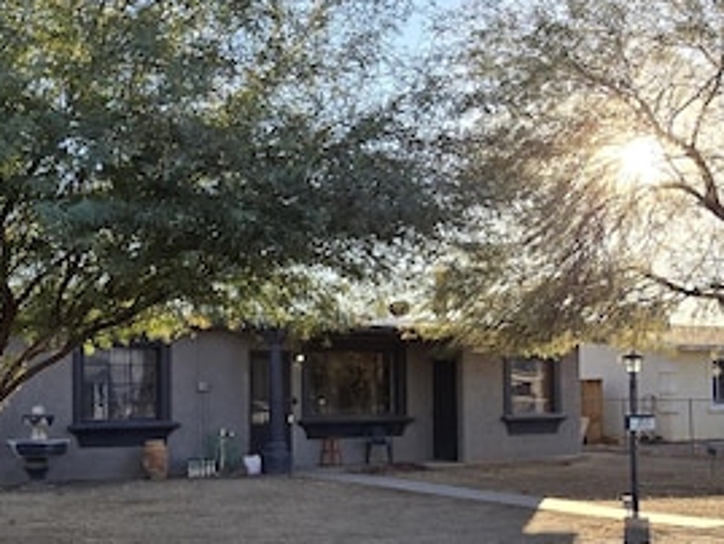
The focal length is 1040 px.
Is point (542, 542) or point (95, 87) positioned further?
point (542, 542)

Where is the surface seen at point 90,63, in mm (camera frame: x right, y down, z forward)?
(-1656, -1264, 6323)

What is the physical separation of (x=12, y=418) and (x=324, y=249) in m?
10.7

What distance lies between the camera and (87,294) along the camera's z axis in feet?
25.3

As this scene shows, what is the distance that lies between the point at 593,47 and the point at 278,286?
9.48 metres

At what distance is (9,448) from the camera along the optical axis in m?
15.8

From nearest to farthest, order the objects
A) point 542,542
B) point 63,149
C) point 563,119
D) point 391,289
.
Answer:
point 63,149 → point 391,289 → point 542,542 → point 563,119

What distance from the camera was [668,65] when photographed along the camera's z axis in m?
16.5

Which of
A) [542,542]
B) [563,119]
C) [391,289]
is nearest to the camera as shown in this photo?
[391,289]

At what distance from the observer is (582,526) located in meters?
12.3

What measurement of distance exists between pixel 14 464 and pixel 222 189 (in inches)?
441

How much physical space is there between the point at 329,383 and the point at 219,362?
2639mm

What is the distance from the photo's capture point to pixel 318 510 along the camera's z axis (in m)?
13.3

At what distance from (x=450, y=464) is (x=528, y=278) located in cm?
555

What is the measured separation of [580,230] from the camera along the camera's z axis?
16560 mm

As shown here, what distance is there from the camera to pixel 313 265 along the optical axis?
7351mm

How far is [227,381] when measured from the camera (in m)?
18.4

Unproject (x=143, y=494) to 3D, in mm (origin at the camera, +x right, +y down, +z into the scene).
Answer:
(-3206, 3270, 14913)

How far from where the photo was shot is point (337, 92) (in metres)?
7.21

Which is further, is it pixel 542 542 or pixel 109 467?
pixel 109 467

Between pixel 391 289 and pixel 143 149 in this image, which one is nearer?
pixel 143 149

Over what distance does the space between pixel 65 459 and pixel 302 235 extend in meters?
11.4

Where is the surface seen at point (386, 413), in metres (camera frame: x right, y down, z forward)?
(0.46, 2.83, 20.86)
